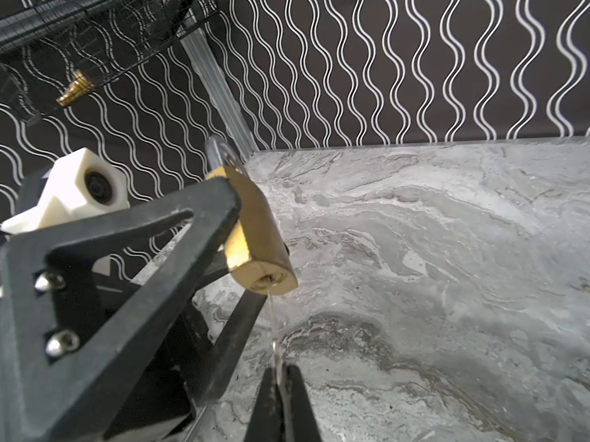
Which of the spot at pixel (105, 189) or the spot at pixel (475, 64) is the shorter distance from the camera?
The spot at pixel (105, 189).

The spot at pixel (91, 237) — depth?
~93 mm.

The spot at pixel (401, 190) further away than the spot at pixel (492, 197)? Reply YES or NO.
YES.

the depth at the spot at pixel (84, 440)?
~74 mm.

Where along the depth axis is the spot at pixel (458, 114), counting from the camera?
~460 mm.

